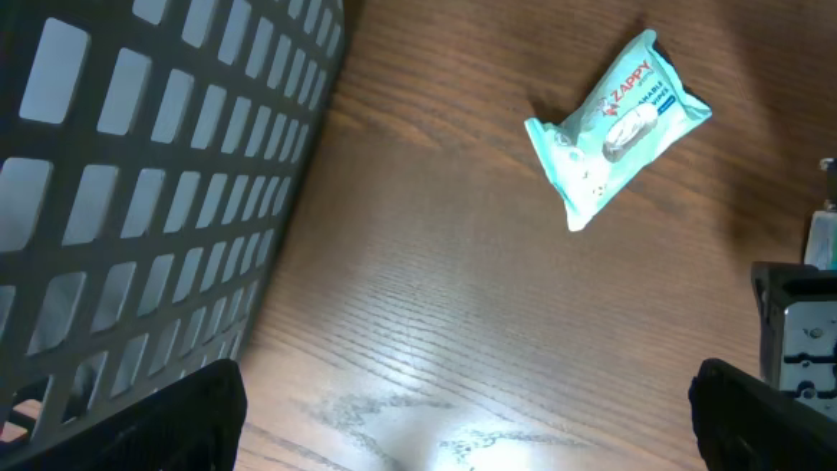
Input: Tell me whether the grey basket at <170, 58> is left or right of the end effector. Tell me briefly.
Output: left
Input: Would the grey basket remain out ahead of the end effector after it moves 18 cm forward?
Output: No.
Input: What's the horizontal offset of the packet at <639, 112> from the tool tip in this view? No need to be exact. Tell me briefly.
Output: Around 11 cm right.
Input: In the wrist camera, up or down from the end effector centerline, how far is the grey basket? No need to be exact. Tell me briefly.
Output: Shift 5 cm up to line up.
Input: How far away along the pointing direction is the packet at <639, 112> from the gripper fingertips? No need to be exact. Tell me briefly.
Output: It's 23 cm.
